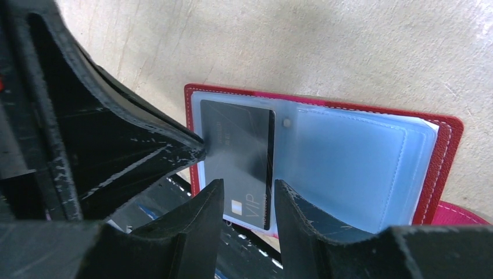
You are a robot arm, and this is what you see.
Operator: how much further does the gripper need to advance to be level with the grey credit card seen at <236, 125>
A rough figure will do. Reply in plain English.
Robot: Looking down the gripper's axis, the fingertips are behind the grey credit card by 35 millimeters.
Operator: Work out how far left or right the card holder seen at <353, 154> is from the claw. A rough figure will do. Reply in plain English.
Robot: The off-center distance of the card holder seen at <353, 154> from the gripper centerline is 54 millimeters to the right.
Operator: What's the left-right separation from the fingertips to the grey credit card? A rough figure will do. Reply in plain English.
Robot: I need to move sideways to line up with the grey credit card, and the move is 7 millimeters to the left.
